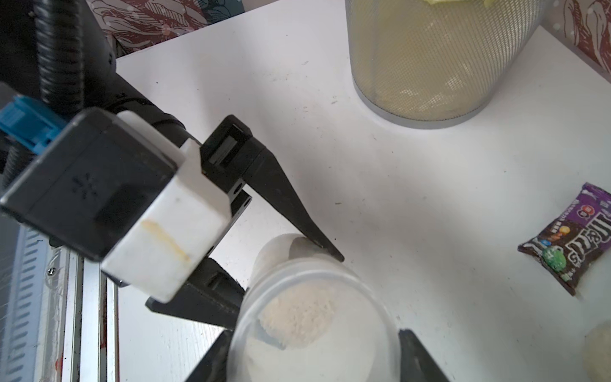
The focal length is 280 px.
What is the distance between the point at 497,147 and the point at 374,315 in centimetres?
36.5

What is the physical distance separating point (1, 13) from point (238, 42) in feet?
1.548

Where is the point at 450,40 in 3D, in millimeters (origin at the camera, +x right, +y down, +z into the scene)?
(146, -140, 275)

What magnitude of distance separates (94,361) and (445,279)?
39.5 cm

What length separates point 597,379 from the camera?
24.4 centimetres

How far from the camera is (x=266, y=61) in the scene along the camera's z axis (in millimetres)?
495

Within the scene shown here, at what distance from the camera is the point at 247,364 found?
0.293 ft

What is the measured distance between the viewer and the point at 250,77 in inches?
19.07

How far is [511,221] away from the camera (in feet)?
1.053

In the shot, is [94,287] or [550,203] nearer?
[550,203]

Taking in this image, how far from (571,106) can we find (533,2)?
21.0 centimetres

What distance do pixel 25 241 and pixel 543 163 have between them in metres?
0.690

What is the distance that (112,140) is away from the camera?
0.240ft

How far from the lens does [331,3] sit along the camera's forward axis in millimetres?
540

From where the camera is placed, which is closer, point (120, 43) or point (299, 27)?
point (299, 27)

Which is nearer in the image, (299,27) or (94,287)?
(94,287)

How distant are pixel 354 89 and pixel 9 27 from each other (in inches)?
15.49

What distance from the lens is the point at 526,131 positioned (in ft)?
1.200

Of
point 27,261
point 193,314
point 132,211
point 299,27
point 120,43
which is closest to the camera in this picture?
point 132,211

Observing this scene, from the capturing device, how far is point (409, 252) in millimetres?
324

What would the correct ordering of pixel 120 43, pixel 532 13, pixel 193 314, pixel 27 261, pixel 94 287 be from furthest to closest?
pixel 120 43, pixel 27 261, pixel 94 287, pixel 532 13, pixel 193 314

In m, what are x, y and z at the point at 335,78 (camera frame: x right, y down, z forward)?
(0.049, -0.171, 0.455)

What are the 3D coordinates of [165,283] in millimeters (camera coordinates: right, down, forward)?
(-39, 24, 83)
